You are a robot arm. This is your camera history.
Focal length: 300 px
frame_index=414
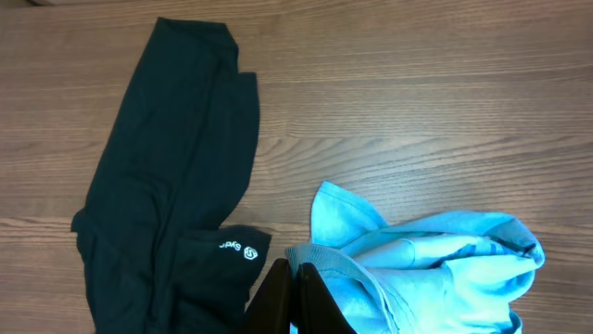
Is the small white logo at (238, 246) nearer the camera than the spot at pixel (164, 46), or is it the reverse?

The small white logo at (238, 246)

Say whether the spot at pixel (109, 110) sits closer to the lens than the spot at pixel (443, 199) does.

No

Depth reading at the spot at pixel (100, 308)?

16.3 inches

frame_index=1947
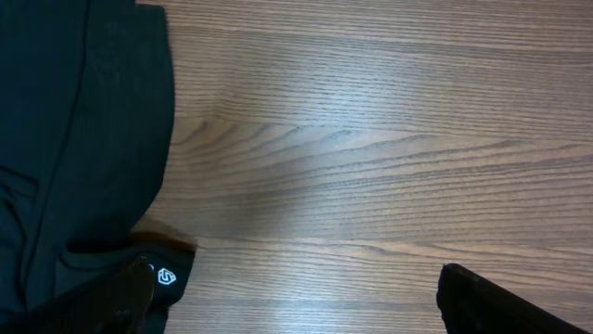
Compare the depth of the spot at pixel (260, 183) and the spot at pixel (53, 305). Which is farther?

The spot at pixel (260, 183)

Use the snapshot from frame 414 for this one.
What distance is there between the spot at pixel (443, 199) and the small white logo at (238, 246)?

11.3 inches

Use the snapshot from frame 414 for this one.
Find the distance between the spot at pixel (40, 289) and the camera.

17.6 inches

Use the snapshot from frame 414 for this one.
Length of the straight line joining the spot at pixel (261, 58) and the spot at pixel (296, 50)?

2.2 inches

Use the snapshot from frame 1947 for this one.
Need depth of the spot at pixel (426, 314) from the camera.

13.7 inches

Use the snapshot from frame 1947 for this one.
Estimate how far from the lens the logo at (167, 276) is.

12.2 inches

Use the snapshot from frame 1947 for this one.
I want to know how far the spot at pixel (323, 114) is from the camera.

12.2 inches

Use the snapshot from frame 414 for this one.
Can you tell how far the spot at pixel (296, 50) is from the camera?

18.6 inches

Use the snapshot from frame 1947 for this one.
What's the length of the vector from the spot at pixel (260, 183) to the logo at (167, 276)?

5.3 inches

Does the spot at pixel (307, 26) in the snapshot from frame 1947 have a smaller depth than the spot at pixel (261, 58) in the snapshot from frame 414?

Yes

